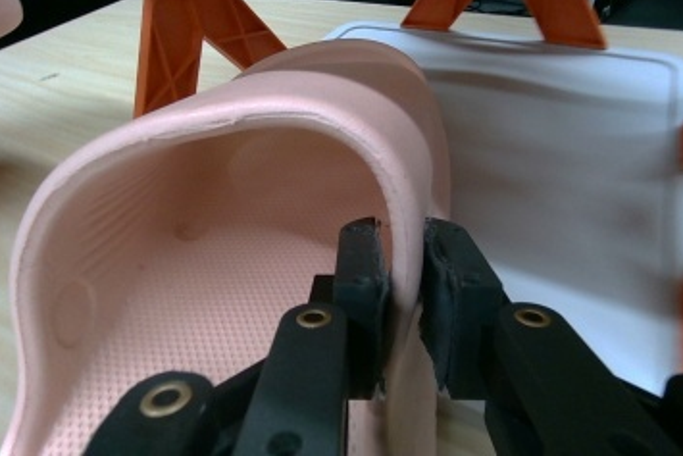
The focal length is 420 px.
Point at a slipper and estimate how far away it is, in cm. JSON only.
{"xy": [185, 218], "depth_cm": 14.0}
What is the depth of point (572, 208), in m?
0.173
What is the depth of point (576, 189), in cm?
18.2
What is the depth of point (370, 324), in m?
0.070
